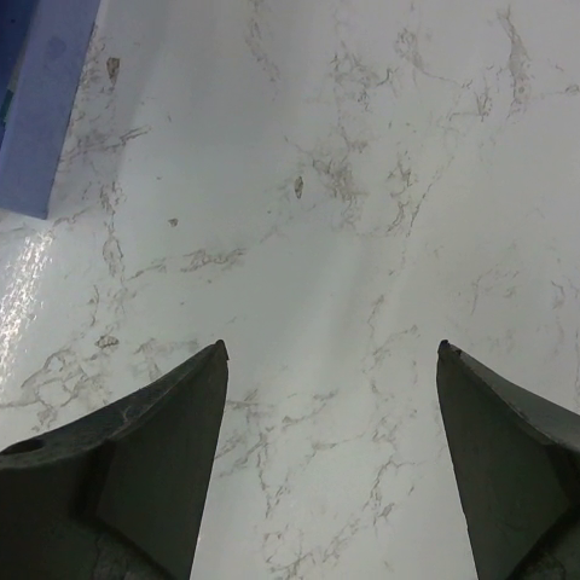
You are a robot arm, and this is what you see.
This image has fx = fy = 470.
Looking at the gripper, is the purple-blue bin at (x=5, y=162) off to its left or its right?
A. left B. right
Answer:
A
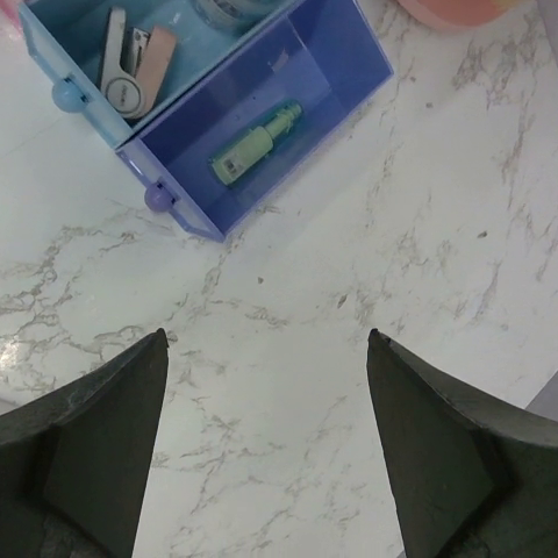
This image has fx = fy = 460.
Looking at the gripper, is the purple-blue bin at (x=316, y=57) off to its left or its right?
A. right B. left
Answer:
A
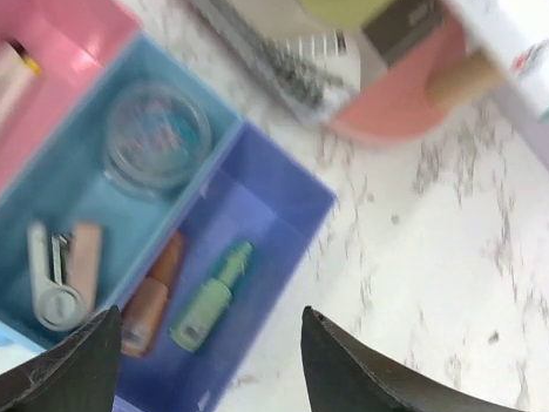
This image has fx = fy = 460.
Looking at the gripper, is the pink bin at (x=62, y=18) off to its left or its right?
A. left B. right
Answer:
A
